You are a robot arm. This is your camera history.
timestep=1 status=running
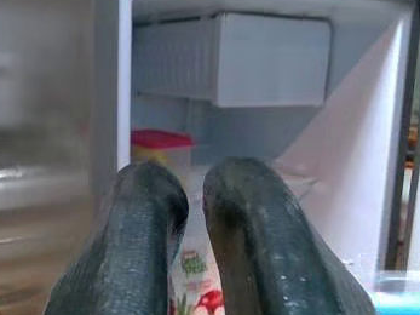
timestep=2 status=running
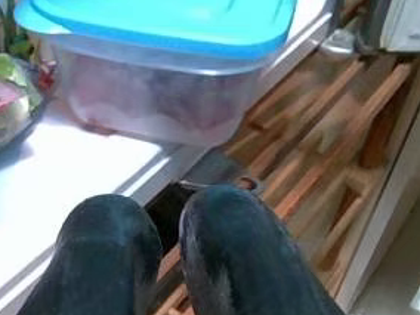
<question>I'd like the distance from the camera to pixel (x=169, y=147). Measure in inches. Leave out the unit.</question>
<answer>13.6</answer>
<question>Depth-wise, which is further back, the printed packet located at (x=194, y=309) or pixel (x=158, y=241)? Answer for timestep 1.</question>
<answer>printed packet located at (x=194, y=309)</answer>
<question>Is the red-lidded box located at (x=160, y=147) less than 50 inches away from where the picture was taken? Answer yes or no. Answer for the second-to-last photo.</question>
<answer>Yes.</answer>
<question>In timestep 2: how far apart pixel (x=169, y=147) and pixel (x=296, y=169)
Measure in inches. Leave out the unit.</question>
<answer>4.0</answer>
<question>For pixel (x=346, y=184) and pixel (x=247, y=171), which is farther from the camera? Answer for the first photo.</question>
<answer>pixel (x=346, y=184)</answer>
